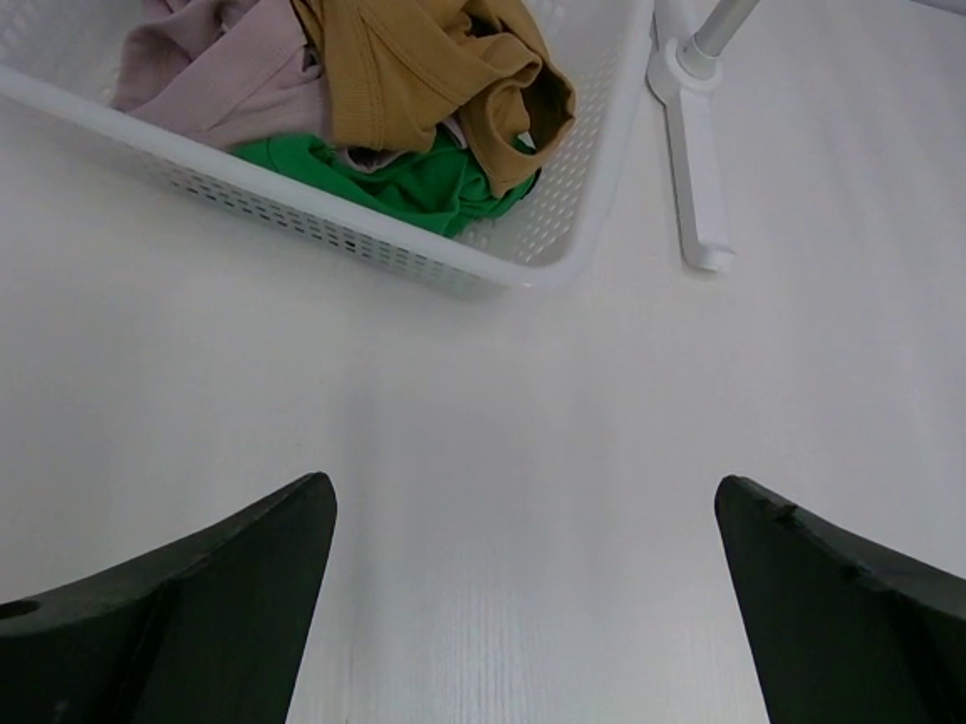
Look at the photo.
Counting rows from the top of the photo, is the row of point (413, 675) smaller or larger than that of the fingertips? larger
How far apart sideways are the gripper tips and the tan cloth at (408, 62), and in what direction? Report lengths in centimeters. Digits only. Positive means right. -6.0
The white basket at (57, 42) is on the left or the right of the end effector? left
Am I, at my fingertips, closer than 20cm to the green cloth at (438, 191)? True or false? false
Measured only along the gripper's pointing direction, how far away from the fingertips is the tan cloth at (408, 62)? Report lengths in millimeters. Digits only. 235
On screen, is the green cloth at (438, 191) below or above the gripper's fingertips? above
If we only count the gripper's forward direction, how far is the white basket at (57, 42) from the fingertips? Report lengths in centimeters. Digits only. 31.5
